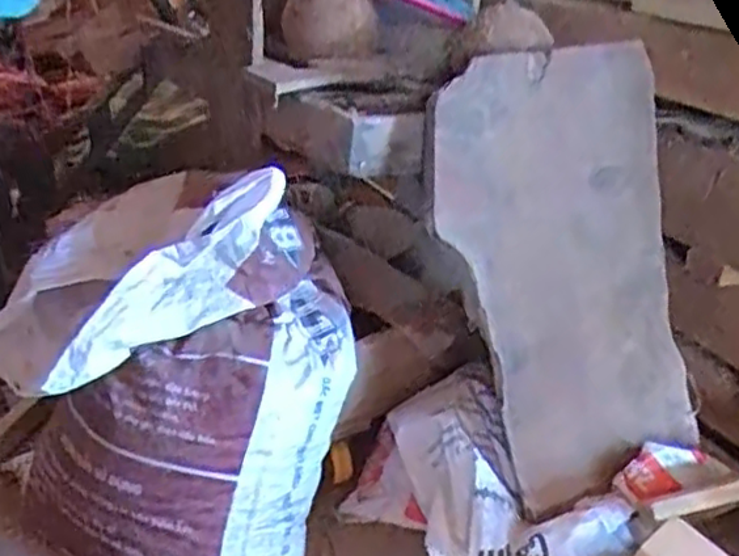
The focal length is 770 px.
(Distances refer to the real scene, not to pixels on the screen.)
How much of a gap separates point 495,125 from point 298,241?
0.267 metres

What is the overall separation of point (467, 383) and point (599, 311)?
20.5cm

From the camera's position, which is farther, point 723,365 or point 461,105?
point 723,365

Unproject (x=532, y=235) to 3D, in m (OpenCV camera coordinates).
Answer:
(0.190, -0.049, 0.892)

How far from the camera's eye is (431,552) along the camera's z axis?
0.872 m

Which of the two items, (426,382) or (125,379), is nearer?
(125,379)

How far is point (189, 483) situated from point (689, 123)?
791 millimetres

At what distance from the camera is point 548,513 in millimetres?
934

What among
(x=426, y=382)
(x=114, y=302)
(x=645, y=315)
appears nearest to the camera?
(x=114, y=302)

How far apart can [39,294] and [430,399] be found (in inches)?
19.60

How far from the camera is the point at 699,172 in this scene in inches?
40.79

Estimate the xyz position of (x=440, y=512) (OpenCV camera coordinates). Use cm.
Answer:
(8.5, 27.9, 91.5)

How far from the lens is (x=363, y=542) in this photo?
962mm

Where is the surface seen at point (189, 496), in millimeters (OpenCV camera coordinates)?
(-193, 234, 823)

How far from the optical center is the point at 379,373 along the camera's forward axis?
1034 mm

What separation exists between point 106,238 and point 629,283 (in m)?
0.640

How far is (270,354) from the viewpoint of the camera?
0.844 metres

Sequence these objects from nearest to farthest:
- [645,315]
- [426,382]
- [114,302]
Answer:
[114,302] < [645,315] < [426,382]

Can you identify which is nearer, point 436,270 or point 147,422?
point 147,422

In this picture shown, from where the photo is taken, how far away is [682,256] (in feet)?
3.561

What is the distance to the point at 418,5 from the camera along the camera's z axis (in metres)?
0.956

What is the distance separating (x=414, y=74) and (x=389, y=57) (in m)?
0.038

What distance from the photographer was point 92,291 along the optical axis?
0.840 m
